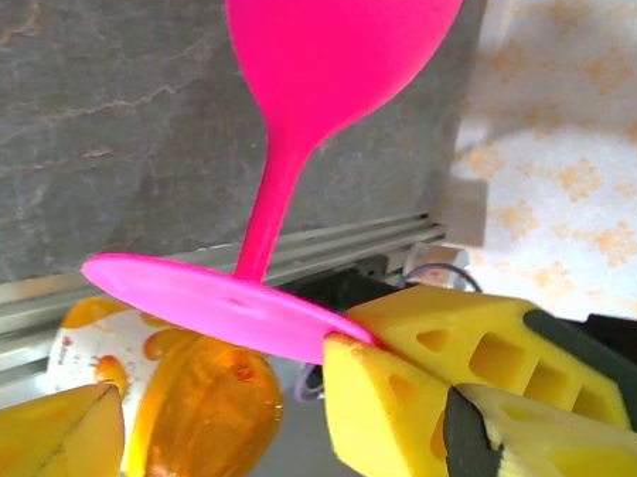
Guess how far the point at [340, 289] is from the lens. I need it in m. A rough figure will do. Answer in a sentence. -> The camera sees the point at [340, 289] at a depth of 0.57 m.
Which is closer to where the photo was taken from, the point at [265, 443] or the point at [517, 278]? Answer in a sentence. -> In the depth comparison of the point at [265, 443] and the point at [517, 278], the closer one is the point at [265, 443].
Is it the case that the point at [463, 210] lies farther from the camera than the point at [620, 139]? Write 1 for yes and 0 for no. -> 1
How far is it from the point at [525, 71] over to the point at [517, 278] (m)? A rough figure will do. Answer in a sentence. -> The distance of the point at [525, 71] from the point at [517, 278] is about 0.29 m.
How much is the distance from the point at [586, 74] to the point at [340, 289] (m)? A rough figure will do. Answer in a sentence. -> The point at [586, 74] and the point at [340, 289] are 0.46 m apart.
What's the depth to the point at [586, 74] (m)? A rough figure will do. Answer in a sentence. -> By my estimate, the point at [586, 74] is 0.74 m from the camera.
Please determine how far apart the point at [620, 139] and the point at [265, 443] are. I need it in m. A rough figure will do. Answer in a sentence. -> The distance separating the point at [620, 139] and the point at [265, 443] is roughly 0.64 m.
